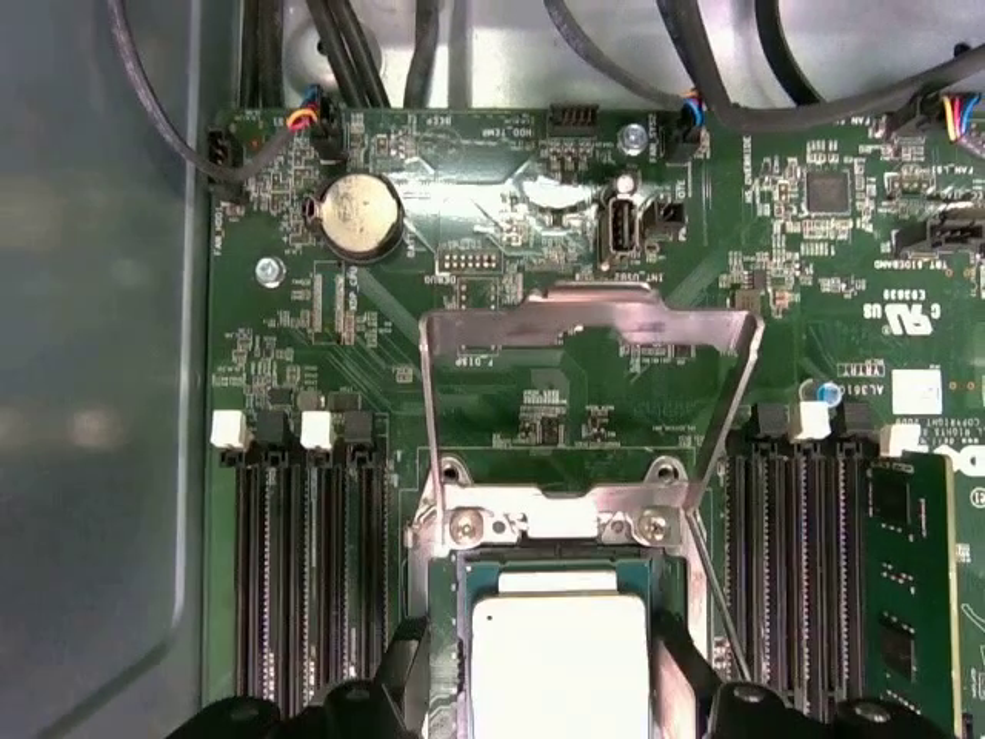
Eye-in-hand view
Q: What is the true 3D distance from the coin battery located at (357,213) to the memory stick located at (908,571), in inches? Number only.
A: 6.1
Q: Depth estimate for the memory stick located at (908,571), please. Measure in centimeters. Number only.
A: 13.5
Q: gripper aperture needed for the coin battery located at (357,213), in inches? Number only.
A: 0.9
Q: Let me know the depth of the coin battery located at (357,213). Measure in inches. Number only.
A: 6.0
